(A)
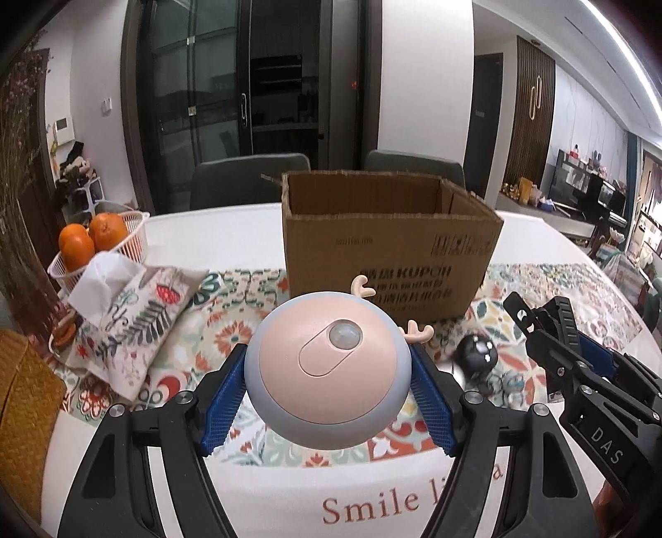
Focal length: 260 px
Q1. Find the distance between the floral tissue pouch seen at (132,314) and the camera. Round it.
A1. 9 inches.

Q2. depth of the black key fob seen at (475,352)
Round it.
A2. 9 inches.

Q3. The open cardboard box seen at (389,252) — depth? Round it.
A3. 9 inches.

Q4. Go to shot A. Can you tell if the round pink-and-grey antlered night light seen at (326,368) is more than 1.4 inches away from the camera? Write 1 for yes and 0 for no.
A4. 1

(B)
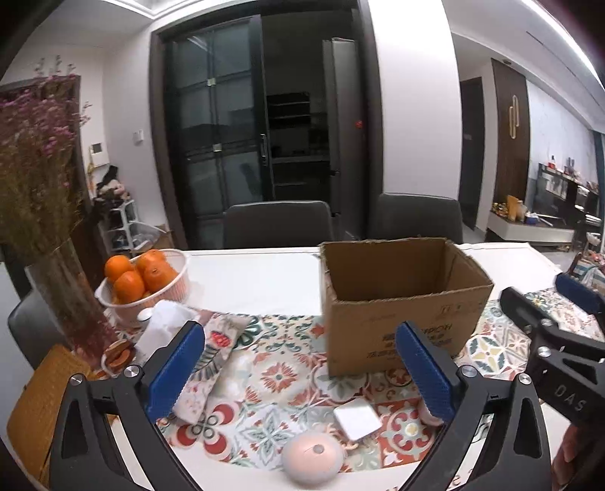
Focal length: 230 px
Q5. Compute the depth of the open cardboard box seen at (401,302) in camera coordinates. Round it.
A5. 9 inches.

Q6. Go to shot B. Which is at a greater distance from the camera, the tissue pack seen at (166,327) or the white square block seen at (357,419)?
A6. The tissue pack.

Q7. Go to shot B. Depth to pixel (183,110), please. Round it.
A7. 50 inches.

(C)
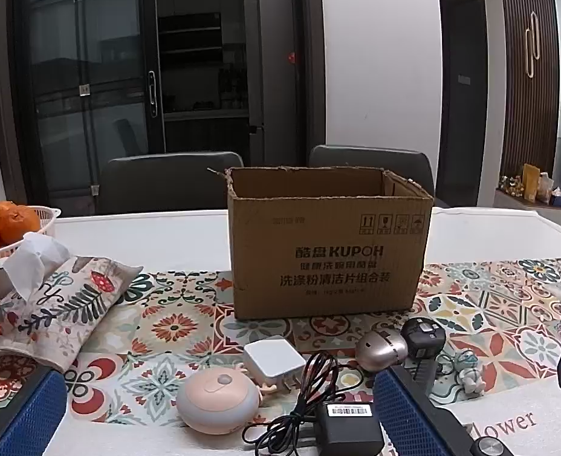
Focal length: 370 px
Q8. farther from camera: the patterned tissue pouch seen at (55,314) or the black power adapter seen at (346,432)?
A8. The patterned tissue pouch.

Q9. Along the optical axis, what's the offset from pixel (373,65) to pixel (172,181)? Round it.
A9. -26 inches.

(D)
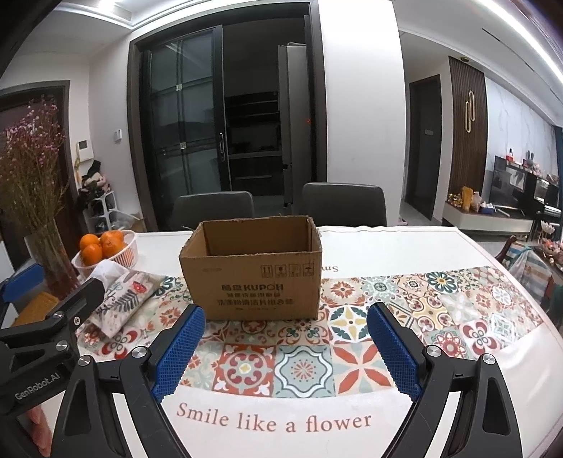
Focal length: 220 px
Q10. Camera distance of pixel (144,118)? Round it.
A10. 56 inches.

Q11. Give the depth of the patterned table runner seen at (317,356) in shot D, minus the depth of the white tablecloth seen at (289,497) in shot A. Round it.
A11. 6 inches.

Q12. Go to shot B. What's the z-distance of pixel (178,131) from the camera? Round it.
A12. 52 inches.

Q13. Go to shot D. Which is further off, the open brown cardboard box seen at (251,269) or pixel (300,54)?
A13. Pixel (300,54).

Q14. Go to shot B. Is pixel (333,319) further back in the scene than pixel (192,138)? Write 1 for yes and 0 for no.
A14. 0

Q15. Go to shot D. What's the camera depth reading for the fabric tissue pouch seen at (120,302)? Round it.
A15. 14 inches.

